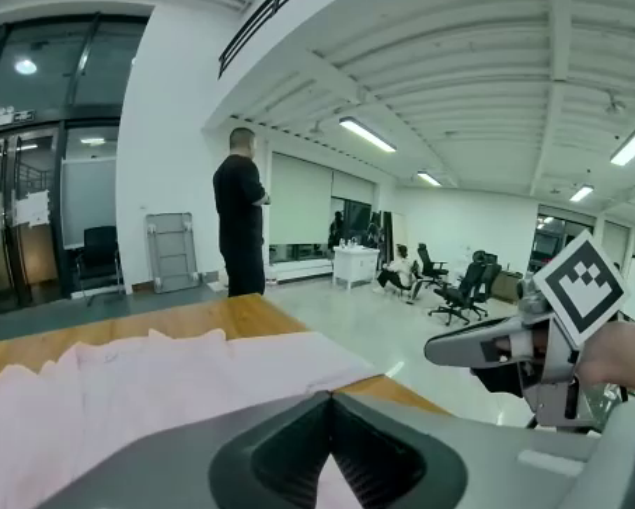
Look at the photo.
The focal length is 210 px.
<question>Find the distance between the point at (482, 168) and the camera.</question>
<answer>366 centimeters</answer>
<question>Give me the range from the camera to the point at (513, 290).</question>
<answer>382 centimeters</answer>
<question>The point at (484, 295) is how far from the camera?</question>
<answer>295 centimeters</answer>
